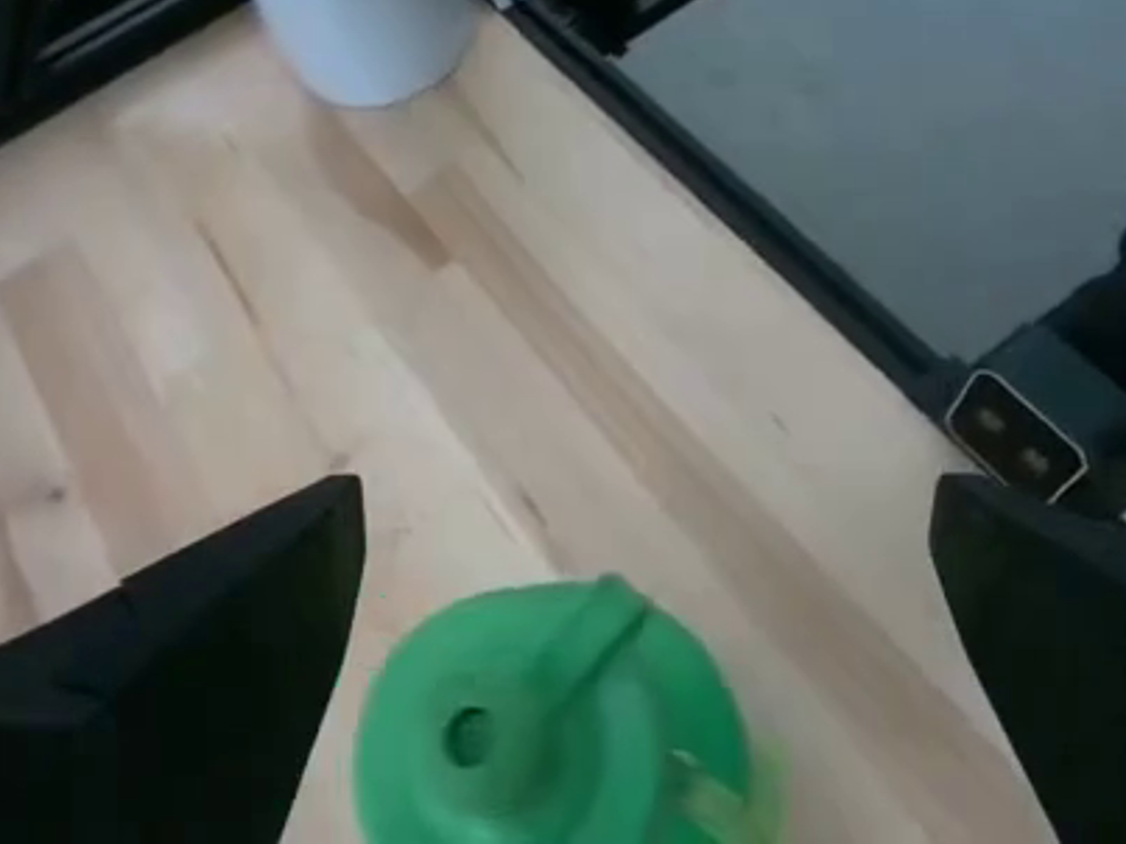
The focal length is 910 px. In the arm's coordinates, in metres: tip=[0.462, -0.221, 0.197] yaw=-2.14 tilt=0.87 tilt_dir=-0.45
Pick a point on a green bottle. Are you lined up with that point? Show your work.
Green bottle: pixel (554, 728)
Spot straight below the gripper: (695, 726)
Offset right in the image ~ -0.015 m
Offset up in the image ~ -0.023 m
Image right, in the arm's axes = (cos(yaw), sin(yaw)) = (cos(-2.14), sin(-2.14)) = (-0.539, -0.842)
Image up, in the arm's axes = (-sin(yaw), cos(yaw)) = (0.842, -0.539)
Move = offset right * image right + offset up * image up = -0.015 * (-0.539, -0.842) + (-0.023) * (0.842, -0.539) = (-0.011, 0.025) m
New position = tip + move = (0.462, -0.221) + (-0.011, 0.025) = (0.451, -0.196) m
Distance to move = sqrt((-0.011)**2 + 0.025**2) = 0.027 m
Lined up (within 0.02 m)? 0.027 >= 0.02, so no
